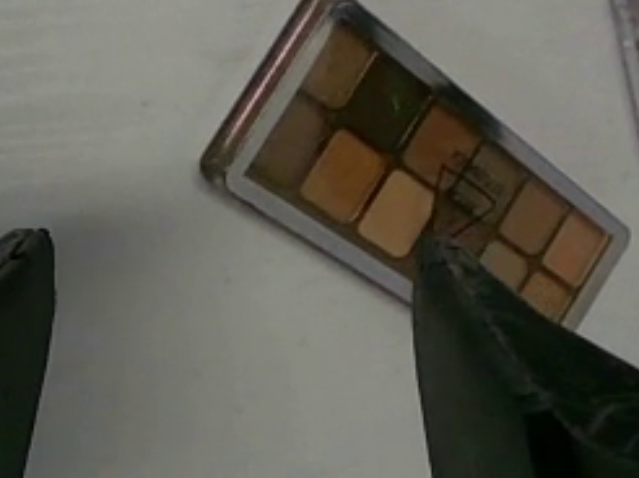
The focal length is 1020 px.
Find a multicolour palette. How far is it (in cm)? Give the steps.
Position in the image: (351, 144)
Opposite edges: (367, 275), (476, 105)
Size in the image = sqrt((476 - 367)^2 + (275 - 105)^2) = 202 px
Real size ≈ 5.1 cm
Depth = focal length * real size / size in the image = 1020 * 5.1 / 202 = 25.8 cm
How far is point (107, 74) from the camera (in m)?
0.216
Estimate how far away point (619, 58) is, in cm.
28.9
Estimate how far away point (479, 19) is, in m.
0.261
